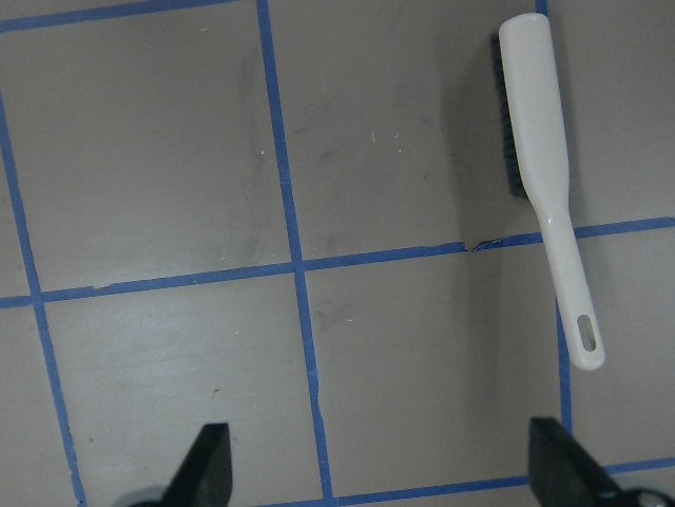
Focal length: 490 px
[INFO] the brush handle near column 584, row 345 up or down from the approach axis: down
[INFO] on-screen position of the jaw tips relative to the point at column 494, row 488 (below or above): above
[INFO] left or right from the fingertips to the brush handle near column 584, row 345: right
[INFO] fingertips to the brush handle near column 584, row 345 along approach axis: 8.7 in
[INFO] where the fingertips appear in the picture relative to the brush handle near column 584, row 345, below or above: below
